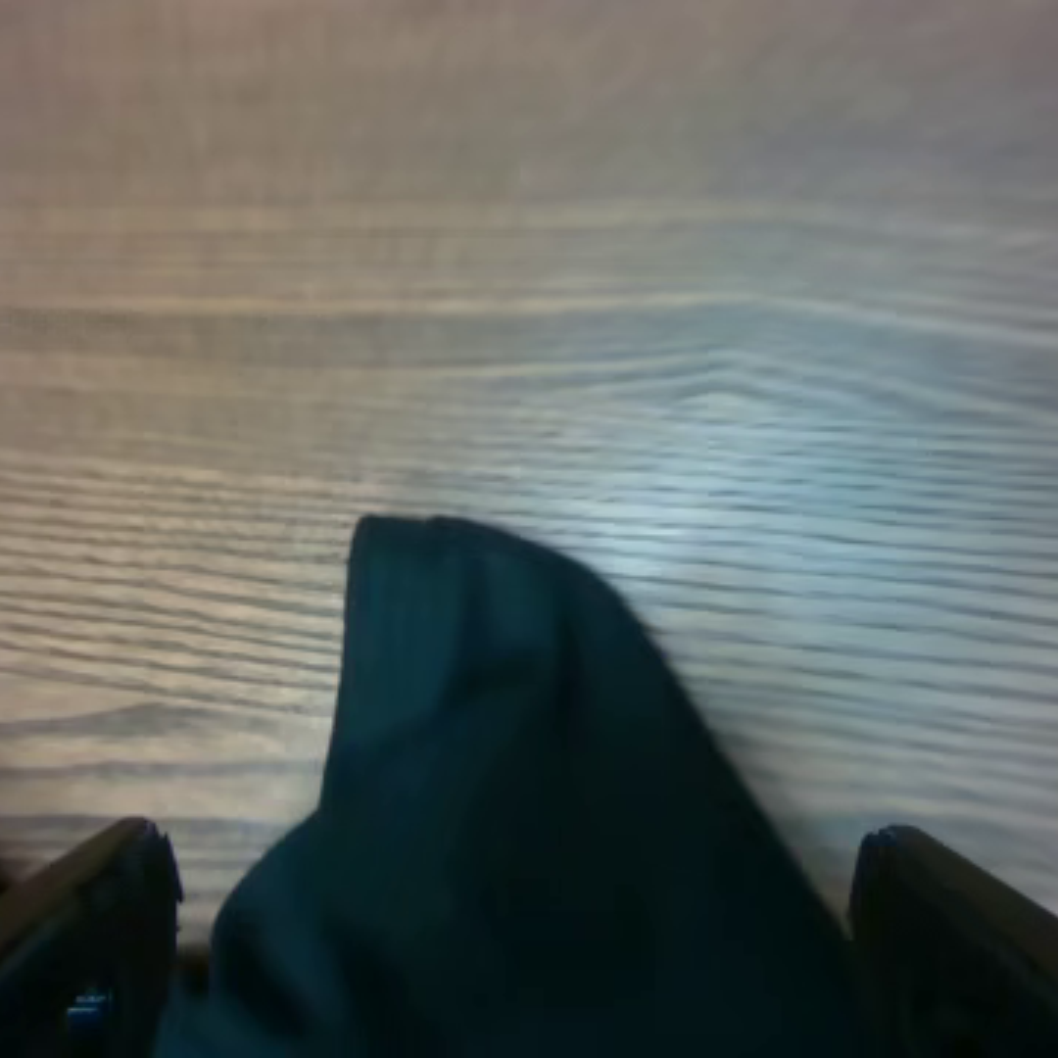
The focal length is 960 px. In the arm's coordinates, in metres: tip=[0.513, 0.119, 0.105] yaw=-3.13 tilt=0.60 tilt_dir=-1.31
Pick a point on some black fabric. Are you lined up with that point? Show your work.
Black fabric: pixel (536, 894)
Spot straight below the gripper: (597, 767)
Error right in the picture ≈ -0.012 m
Error up in the picture ≈ -0.026 m
Picture right, in the arm's axes = (cos(yaw), sin(yaw)) = (cos(-3.13), sin(-3.13)) = (-1.000, -0.012)
Picture up, in the arm's axes = (-sin(yaw), cos(yaw)) = (0.012, -1.000)
Move = error right · picture right + error up · picture up = -0.012 · (-1.000, -0.012) + (-0.026) · (0.012, -1.000) = (0.012, 0.026) m
Target = tip + move = (0.513, 0.119) + (0.012, 0.026) = (0.525, 0.145) m
Length of the move = √(0.012² + 0.026²) = 0.029 m
Lined up (within 0.02 m)? 0.029 ≥ 0.02, so no
